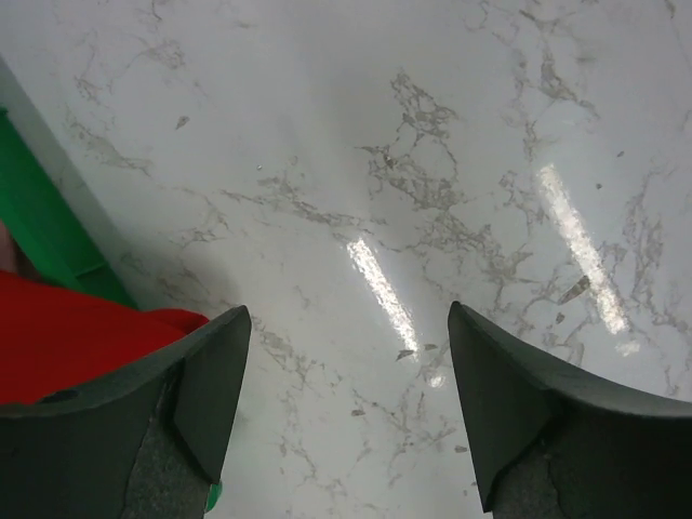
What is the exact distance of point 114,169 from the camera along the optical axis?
1.003 ft

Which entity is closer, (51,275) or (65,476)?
(65,476)

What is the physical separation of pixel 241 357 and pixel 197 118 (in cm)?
21.2

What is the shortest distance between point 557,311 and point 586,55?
165mm

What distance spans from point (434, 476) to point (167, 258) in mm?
270

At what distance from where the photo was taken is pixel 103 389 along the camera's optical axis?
0.076 m

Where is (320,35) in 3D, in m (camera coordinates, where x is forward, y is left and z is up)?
(0.269, 0.020, 0.144)

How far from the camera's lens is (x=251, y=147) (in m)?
0.291

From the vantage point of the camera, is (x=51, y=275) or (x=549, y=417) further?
(x=51, y=275)

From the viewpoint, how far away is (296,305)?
31.5 centimetres

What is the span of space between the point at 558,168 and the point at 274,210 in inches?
7.55

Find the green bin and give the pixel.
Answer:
[43,233]

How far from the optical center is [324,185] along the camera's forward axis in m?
0.291

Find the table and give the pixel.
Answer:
(433,142)

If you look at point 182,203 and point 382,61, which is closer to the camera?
point 382,61

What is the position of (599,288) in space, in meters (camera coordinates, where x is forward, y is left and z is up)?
(0.287, -0.169, -0.019)

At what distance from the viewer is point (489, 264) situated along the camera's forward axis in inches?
11.48

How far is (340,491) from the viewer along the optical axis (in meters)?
0.352

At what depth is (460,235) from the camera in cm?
28.9
